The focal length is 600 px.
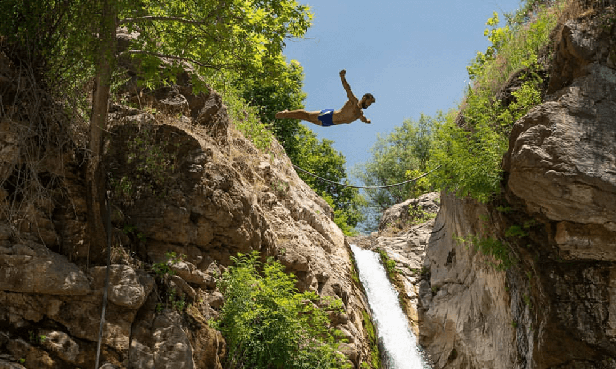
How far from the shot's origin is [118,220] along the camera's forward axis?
9.42m

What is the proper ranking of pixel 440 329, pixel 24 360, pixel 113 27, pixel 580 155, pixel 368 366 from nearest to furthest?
1. pixel 24 360
2. pixel 113 27
3. pixel 580 155
4. pixel 368 366
5. pixel 440 329

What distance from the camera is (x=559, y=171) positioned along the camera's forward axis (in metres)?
10.3

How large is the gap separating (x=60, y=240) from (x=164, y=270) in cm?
161

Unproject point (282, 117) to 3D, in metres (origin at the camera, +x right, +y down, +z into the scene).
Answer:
(-0.53, -1.39, 12.25)

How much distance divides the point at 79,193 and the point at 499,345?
944 centimetres

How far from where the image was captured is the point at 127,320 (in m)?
8.31

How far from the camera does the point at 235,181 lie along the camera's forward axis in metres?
11.0

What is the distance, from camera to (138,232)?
9.59 metres

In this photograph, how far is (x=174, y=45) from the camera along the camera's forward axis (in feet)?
31.5

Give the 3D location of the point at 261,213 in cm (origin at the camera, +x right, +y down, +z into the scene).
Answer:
(-91, 56, 1167)

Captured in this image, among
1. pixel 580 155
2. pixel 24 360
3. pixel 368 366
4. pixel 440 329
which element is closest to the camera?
pixel 24 360

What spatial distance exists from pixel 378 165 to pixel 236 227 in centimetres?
2790

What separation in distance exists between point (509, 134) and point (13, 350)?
31.8ft

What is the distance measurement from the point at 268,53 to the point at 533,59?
6.47 m

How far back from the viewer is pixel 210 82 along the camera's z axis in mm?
14344

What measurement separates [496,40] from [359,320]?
32.2ft

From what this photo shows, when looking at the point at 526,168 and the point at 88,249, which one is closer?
the point at 88,249

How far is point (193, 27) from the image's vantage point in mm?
9844

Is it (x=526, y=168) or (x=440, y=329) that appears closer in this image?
(x=526, y=168)

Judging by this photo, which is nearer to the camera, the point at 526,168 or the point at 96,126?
the point at 96,126

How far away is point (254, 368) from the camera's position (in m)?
9.35

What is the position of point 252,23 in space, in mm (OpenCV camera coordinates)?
(-877, -2572, 9469)
